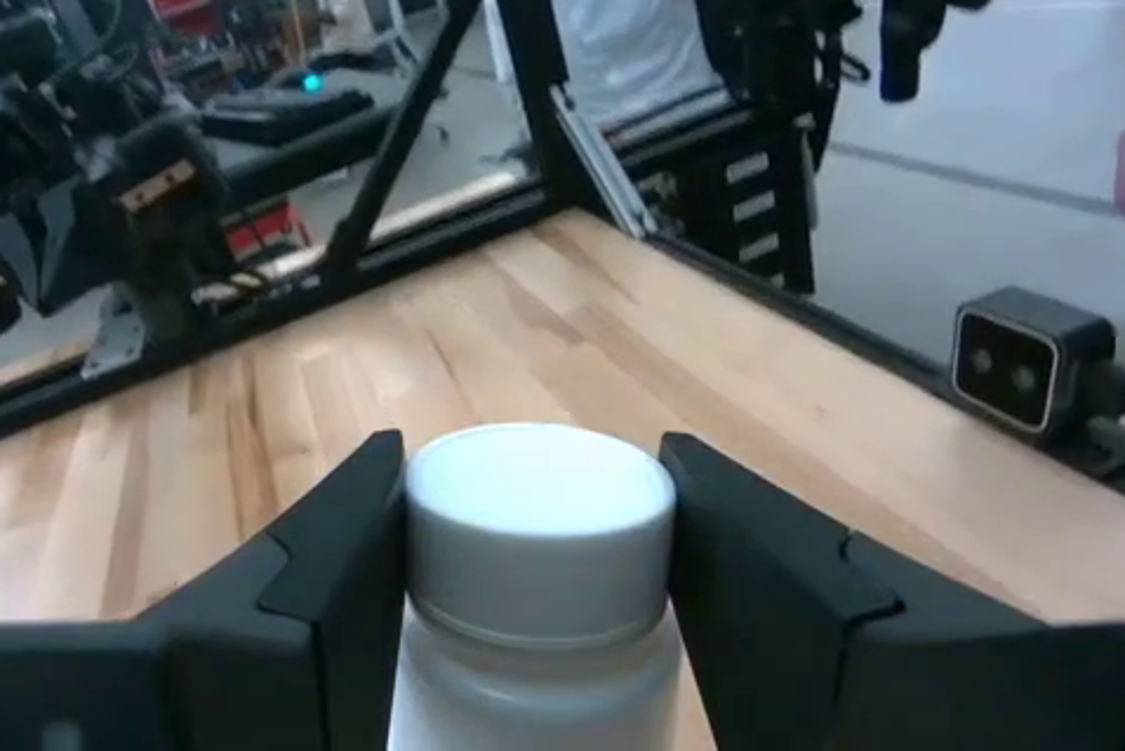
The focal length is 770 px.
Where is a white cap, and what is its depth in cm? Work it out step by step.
Pixel: (542, 502)
Edges: (410, 536), (669, 536)
Apparent size = 669 − 410 = 259 px
Actual size ≈ 3.0 cm
Distance from the camera = focal length × actual size / apparent size = 770 × 3.0 / 259 = 8.9 cm
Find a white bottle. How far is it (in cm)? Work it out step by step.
Pixel: (542, 643)
Edges: (410, 587), (664, 587)
Apparent size = 664 − 410 = 254 px
Actual size ≈ 3.0 cm
Distance from the camera = focal length × actual size / apparent size = 770 × 3.0 / 254 = 9.1 cm
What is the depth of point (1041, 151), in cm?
204.0
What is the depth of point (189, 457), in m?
0.493
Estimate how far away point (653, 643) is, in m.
0.091
